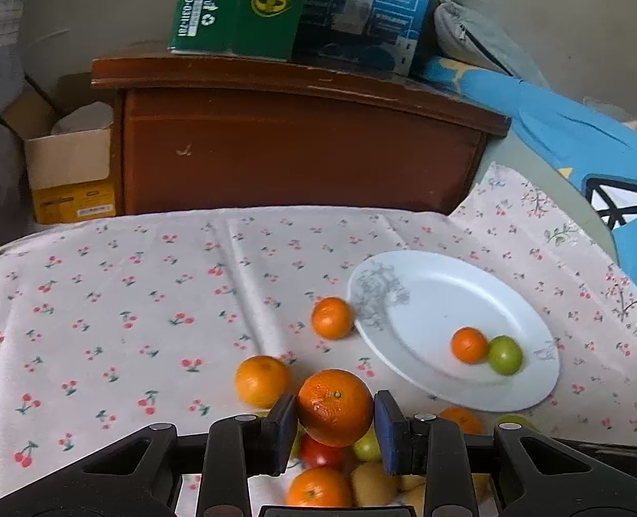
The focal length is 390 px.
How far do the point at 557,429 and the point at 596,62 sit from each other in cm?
116.1

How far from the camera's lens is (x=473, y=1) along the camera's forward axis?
61.7 centimetres

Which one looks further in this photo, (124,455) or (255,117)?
(255,117)

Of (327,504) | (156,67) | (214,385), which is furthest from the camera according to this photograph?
(156,67)

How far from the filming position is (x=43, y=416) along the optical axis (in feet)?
0.578

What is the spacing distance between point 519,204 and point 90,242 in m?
0.478

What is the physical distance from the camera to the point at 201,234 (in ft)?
1.199

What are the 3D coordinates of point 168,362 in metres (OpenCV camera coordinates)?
(-0.100, 0.066, 0.237)

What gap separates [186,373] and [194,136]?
232 mm

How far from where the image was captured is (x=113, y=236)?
336 mm

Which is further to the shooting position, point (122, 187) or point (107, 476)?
point (122, 187)

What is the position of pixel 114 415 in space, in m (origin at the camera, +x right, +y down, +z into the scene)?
(-0.122, 0.088, 0.194)

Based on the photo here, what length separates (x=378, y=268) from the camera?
35.8 centimetres

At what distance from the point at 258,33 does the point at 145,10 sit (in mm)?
451

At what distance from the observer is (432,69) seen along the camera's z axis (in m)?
0.600

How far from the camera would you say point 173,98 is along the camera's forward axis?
326mm

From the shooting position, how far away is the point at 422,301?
1.125 ft

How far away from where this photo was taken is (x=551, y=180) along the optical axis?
40.1 centimetres

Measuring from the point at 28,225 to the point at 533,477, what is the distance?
607 mm

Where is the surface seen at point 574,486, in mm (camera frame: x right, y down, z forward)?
(50, 43, 54)

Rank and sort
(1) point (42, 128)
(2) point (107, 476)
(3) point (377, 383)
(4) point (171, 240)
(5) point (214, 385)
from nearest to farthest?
(2) point (107, 476) → (5) point (214, 385) → (3) point (377, 383) → (4) point (171, 240) → (1) point (42, 128)

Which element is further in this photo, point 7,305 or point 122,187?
point 122,187

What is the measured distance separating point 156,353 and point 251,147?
230 mm
